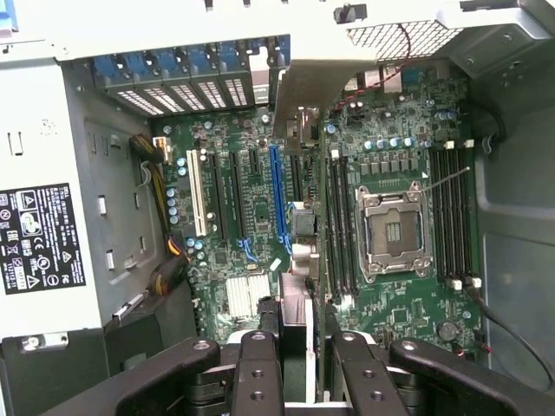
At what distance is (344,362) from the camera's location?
3.66 inches

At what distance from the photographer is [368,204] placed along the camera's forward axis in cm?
35.3

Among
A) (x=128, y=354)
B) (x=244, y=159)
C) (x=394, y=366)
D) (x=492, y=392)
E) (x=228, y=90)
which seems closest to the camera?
(x=492, y=392)

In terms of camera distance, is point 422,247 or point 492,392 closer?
point 492,392

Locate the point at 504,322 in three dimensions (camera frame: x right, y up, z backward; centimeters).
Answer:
(22.6, -11.0, -33.4)

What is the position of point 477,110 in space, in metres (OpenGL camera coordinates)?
(0.203, 0.103, -0.341)

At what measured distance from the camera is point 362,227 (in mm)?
355

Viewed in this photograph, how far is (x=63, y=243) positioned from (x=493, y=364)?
41.8 centimetres

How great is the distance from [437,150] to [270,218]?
0.18 m

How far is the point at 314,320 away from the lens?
0.12m

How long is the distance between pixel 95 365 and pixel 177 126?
0.23 meters

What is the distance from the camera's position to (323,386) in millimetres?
111

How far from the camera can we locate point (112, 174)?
25.4 centimetres

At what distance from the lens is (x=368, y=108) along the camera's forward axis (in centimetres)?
34.7

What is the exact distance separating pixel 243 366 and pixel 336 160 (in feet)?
0.93

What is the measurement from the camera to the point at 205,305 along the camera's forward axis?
1.182ft

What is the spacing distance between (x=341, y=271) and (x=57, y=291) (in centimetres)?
25.2

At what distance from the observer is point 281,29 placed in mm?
197

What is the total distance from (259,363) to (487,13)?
25.0 cm

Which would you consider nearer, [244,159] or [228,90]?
[228,90]

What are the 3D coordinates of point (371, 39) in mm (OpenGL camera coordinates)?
(69, 126, -247)

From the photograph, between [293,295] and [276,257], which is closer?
[293,295]

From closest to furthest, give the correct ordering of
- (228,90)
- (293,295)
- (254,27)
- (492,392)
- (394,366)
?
(492,392) → (394,366) → (293,295) → (254,27) → (228,90)
